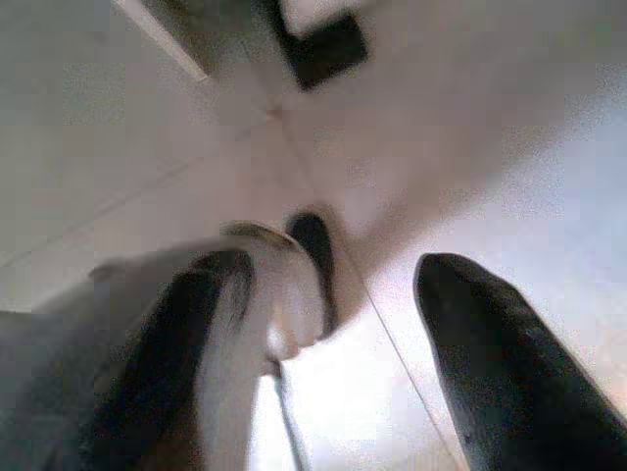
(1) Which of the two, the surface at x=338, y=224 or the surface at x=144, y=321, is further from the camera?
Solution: The surface at x=338, y=224
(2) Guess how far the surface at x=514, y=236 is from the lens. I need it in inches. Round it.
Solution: Approx. 24 inches
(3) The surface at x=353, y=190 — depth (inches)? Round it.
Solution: Approx. 24 inches
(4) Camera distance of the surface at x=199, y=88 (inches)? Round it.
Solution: Approx. 24 inches
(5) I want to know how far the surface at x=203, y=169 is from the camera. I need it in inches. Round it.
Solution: Approx. 24 inches
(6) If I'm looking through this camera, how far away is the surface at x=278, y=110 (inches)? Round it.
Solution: Approx. 24 inches
